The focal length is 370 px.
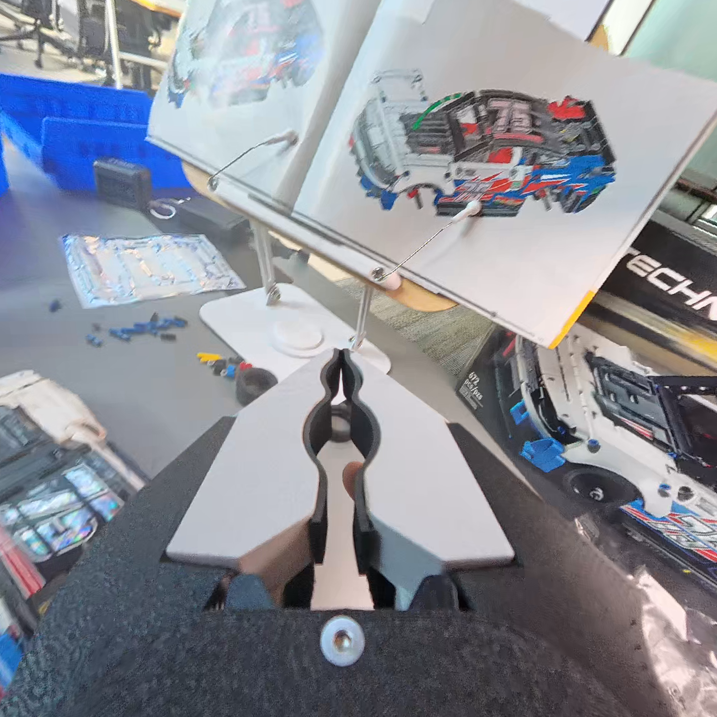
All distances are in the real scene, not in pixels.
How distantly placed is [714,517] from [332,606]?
292 millimetres

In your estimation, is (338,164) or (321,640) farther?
(338,164)

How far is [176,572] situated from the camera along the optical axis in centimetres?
5.8

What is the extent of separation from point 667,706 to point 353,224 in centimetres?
31.8

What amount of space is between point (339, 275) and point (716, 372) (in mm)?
1907

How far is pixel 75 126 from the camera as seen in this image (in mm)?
553

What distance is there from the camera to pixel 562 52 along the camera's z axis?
280 millimetres

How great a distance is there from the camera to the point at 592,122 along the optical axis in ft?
0.92

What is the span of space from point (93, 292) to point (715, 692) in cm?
65.7

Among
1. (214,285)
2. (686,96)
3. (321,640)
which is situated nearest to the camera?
(321,640)

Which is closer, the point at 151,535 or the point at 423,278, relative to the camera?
the point at 151,535

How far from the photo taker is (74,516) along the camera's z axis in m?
0.20

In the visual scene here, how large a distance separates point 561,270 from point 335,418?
0.809 ft

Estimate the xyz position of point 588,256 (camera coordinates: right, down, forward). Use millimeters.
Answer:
(171, -75, 289)

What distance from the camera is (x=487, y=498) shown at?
2.89 inches

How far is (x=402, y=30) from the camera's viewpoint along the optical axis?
11.44 inches

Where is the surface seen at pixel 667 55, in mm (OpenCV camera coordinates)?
(2043, -2001, 2693)

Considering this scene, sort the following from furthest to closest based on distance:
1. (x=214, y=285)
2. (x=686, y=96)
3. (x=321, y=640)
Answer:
(x=214, y=285)
(x=686, y=96)
(x=321, y=640)

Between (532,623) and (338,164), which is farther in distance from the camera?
(338,164)

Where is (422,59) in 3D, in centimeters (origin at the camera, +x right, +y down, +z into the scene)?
(4.6, -22.0, 29.1)

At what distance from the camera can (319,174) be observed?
1.060 feet

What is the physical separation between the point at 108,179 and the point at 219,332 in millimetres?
363

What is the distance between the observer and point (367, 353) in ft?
1.64
